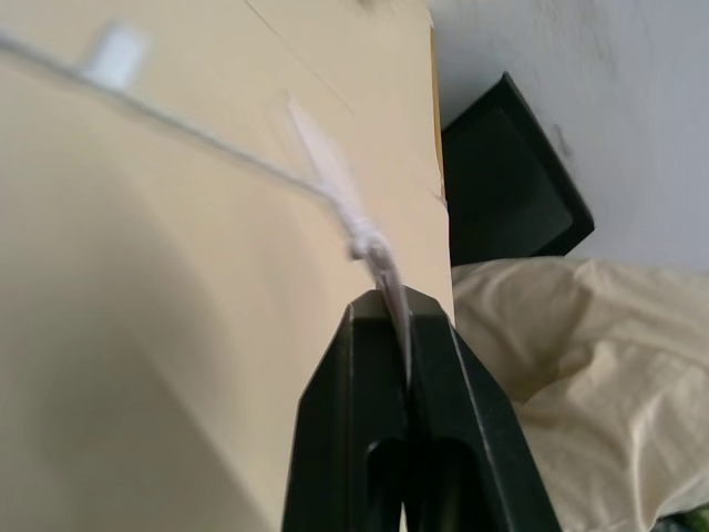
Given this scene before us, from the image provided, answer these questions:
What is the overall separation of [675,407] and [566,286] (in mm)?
201

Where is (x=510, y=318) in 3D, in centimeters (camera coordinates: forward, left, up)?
(65.0, -24.0, -7.9)

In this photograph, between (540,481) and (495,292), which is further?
(495,292)

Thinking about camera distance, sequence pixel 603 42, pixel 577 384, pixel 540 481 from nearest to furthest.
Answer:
pixel 540 481, pixel 577 384, pixel 603 42

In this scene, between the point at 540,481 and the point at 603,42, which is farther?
the point at 603,42

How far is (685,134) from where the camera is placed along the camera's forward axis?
0.804 m

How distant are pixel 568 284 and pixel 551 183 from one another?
0.889 ft

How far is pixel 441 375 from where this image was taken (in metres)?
0.064

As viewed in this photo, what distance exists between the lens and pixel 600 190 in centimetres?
87.6

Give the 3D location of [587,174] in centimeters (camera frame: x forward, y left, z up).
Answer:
(85.8, -47.3, 18.1)

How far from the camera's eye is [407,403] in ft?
0.208

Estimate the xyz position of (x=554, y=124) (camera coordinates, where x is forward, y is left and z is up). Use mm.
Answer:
(813, -385, 265)

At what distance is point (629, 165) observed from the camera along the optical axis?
841 mm

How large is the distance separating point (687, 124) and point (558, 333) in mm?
522

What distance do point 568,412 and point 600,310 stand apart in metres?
0.156

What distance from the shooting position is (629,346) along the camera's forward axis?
539 millimetres

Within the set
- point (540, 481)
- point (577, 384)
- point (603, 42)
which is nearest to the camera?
point (540, 481)

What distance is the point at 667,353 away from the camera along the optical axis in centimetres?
51.8

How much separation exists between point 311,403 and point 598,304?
24.92 inches

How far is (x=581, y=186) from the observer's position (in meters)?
0.873

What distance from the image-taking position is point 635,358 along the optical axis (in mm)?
526
